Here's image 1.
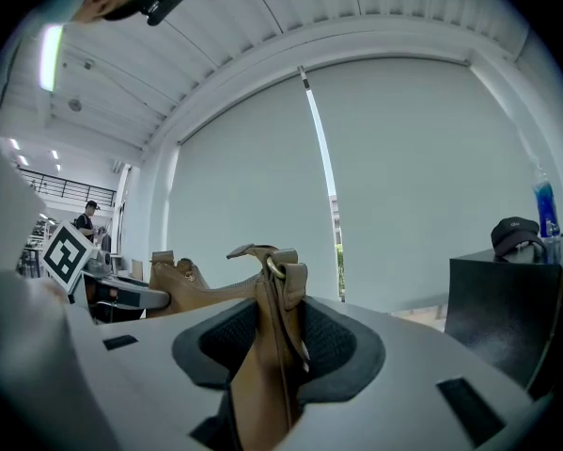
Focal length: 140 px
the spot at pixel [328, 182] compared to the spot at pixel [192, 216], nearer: the spot at pixel [328, 182]
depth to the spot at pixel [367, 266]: 59.1 cm
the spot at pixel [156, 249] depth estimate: 126.9 cm
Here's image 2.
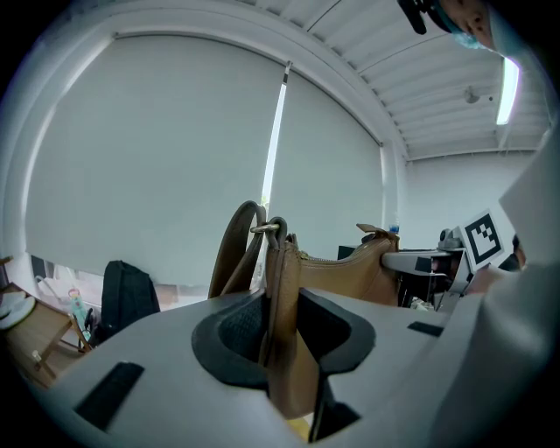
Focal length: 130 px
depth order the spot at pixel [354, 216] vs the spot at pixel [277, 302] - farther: the spot at pixel [354, 216]
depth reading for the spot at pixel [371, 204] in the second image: 141.1 cm
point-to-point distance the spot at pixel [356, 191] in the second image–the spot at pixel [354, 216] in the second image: 26.6 cm
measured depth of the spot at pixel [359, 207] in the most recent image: 125.7 cm
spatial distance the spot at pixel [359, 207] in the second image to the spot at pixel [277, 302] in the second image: 144.4 cm
